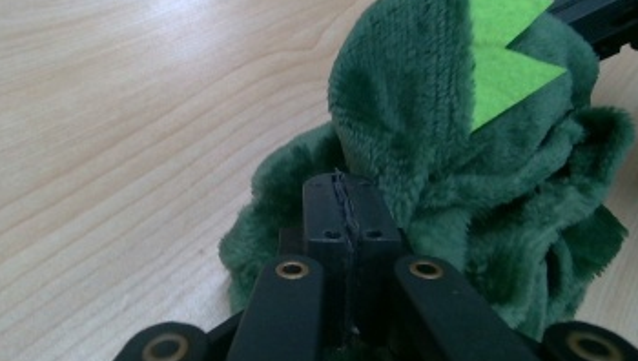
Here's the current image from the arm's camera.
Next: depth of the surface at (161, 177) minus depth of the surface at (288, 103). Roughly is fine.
-4 centimeters
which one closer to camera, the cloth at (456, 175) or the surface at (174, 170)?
the cloth at (456, 175)
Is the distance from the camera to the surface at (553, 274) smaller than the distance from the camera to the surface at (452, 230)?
nope
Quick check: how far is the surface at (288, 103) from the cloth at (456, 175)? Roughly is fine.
12 centimeters
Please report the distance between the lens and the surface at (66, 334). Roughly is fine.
13 centimeters
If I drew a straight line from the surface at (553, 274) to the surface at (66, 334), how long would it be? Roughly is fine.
17 centimeters
